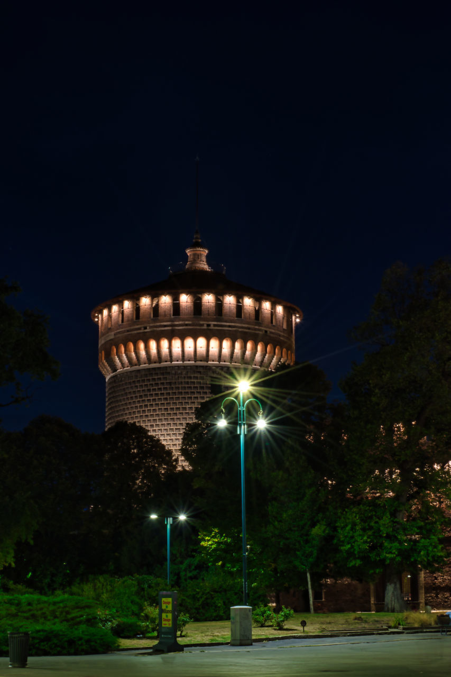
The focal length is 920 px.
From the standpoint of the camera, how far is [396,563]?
36312 millimetres

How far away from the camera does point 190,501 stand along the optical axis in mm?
51406

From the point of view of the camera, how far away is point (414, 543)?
3606cm

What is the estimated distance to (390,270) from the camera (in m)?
37.6

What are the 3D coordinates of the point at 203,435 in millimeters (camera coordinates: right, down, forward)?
(-1331, 5815, 55281)

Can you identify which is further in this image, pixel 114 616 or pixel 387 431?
pixel 387 431

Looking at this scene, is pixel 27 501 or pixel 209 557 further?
pixel 209 557

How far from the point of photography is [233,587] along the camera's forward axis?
35625 mm

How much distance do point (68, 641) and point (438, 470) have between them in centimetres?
1976

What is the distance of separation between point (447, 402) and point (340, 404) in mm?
8723

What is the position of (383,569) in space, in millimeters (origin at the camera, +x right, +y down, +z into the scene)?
(6433, 9444, 37656)

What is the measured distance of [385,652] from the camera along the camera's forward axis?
64.0ft

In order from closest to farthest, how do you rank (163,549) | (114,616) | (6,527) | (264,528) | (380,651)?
(380,651)
(114,616)
(6,527)
(264,528)
(163,549)

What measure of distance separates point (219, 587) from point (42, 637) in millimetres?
15918

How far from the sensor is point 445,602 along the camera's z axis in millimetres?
43469

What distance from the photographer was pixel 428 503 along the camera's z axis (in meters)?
35.8

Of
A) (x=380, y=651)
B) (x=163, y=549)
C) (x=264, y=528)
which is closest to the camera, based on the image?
(x=380, y=651)

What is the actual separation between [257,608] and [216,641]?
20.7 ft

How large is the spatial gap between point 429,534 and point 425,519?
32.2 inches

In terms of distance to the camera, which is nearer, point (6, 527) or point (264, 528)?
point (6, 527)

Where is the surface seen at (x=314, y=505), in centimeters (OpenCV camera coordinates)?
(352, 661, 3656)

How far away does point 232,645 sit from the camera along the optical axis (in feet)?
73.8

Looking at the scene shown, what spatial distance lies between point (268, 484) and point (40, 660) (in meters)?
20.0
